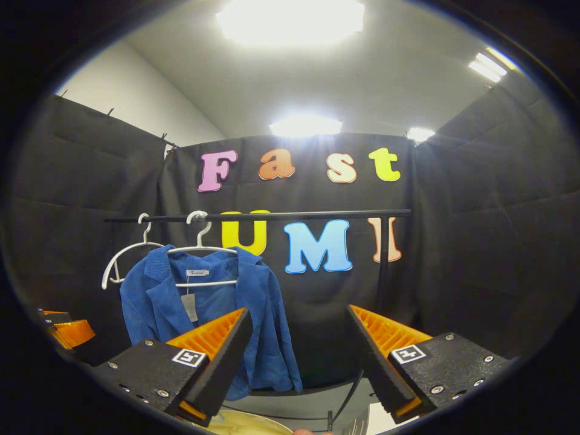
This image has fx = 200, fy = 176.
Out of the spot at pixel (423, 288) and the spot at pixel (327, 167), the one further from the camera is the spot at pixel (327, 167).
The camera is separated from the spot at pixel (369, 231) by 102.4 centimetres.
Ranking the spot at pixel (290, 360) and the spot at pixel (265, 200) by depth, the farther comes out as the spot at pixel (265, 200).
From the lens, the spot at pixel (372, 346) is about 8.1 centimetres away.
